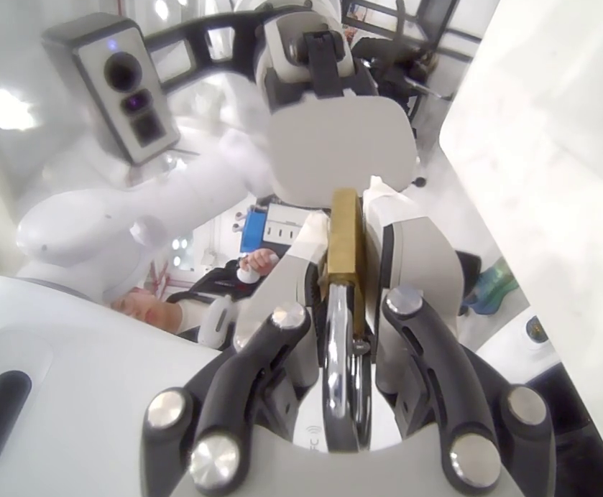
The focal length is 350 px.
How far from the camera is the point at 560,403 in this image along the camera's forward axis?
0.526 meters

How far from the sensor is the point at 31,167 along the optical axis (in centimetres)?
427.7

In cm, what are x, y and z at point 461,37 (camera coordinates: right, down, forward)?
(50.4, -67.6, 98.6)

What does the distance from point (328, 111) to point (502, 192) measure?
30.5 centimetres

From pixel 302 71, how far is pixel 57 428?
285mm

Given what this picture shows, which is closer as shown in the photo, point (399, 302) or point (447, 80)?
point (399, 302)

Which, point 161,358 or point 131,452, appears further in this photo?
point 161,358

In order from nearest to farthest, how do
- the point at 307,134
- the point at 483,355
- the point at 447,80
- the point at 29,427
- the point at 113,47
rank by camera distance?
the point at 307,134 < the point at 113,47 < the point at 29,427 < the point at 483,355 < the point at 447,80

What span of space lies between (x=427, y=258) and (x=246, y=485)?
60 mm

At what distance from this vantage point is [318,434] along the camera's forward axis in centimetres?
29.9

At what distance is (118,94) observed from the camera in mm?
173

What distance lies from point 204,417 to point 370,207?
0.222ft

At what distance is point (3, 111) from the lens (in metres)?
3.723

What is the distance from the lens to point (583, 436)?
51.1 centimetres

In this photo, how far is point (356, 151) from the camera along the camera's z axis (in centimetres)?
13.6

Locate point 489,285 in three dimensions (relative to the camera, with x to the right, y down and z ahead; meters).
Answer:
(0.648, 0.132, 1.122)

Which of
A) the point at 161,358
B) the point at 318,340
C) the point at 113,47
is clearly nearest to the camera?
the point at 318,340

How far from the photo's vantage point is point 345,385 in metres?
0.085

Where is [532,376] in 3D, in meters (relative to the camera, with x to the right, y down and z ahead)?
(0.407, 0.231, 0.560)

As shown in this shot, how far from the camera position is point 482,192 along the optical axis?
0.392m

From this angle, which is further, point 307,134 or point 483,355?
point 483,355

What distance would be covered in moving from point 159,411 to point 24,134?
5145 mm

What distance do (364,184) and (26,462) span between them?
0.281 metres
